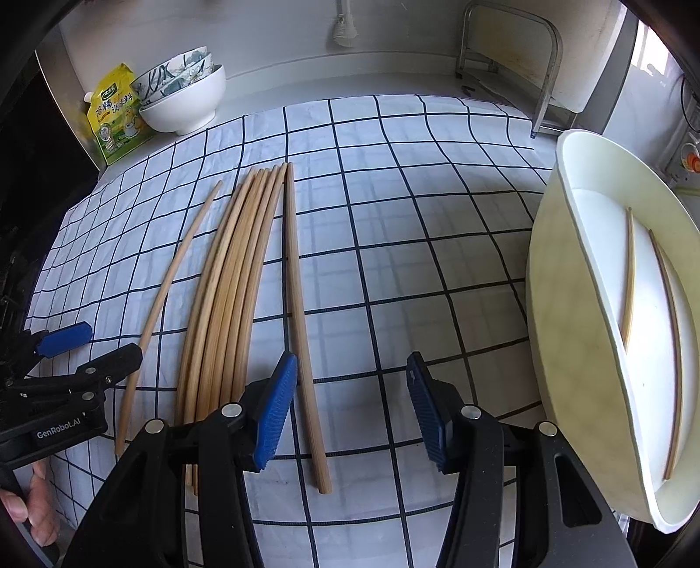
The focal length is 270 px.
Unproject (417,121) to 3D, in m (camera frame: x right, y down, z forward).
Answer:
(0.066, -0.177, 0.222)

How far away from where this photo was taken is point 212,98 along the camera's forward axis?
24.6cm

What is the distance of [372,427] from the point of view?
12.2cm

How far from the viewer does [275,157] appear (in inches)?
8.57

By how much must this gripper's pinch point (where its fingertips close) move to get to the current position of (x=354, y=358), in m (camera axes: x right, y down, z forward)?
(0.000, -0.005, 0.008)

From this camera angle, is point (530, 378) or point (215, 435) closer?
point (215, 435)

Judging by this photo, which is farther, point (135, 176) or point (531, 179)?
point (135, 176)

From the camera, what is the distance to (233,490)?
46 mm

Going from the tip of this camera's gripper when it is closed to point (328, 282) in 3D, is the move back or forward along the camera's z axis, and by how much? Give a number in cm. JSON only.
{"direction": "forward", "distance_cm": 2.9}

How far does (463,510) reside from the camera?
4.1cm

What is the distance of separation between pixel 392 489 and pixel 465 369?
73mm

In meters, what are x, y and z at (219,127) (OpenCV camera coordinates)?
(-0.146, -0.189, 0.228)

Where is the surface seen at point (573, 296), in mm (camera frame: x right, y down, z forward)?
(85, -1, 77)

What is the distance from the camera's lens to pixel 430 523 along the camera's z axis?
0.094 m

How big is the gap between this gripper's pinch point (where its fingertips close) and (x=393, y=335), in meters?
0.030

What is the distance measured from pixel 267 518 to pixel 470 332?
0.152m

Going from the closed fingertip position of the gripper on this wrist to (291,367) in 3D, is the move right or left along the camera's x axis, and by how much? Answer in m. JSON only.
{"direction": "left", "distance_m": 0.027}

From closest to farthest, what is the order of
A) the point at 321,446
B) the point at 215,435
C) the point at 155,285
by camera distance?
the point at 215,435, the point at 321,446, the point at 155,285

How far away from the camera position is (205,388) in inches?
4.93

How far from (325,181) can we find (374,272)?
0.299 ft

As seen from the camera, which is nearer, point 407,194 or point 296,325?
point 296,325

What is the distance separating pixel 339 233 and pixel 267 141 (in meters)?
0.147

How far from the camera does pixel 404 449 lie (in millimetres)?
115

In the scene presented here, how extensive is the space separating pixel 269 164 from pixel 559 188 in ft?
0.727

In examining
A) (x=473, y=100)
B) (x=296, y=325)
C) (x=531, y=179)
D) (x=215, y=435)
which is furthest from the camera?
(x=473, y=100)

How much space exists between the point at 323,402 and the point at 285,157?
207 mm

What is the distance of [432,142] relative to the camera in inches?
8.54
